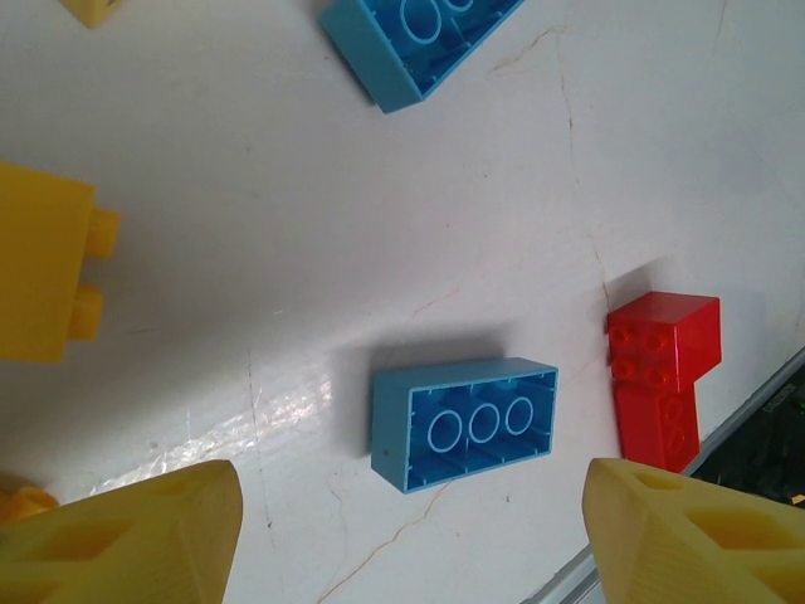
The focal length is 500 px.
How far must the end effector move forward until its tips are level with the red lego at (663,375), in millimetres?

104 mm

To center the gripper on the upturned blue lego at (466,424), go left or right?

right

Does the red lego at (663,375) sit on the left-hand side of the gripper in this picture?

no

gripper pushed 100 mm where it points... still short of the upturned blue lego at (466,424)?

no

